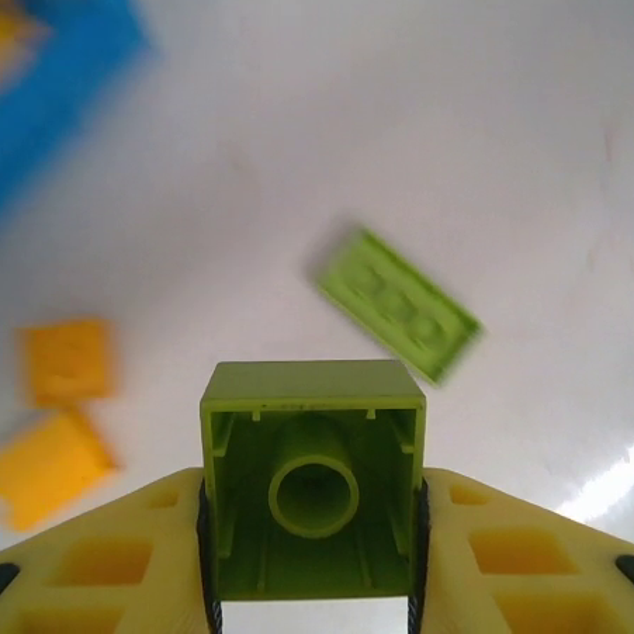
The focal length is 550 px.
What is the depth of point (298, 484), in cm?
9.2
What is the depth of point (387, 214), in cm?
23.7
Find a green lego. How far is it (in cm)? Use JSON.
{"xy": [314, 444], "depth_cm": 8.5}
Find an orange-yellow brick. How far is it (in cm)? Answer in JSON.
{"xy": [45, 468], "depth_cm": 20.3}
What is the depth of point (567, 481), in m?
0.226
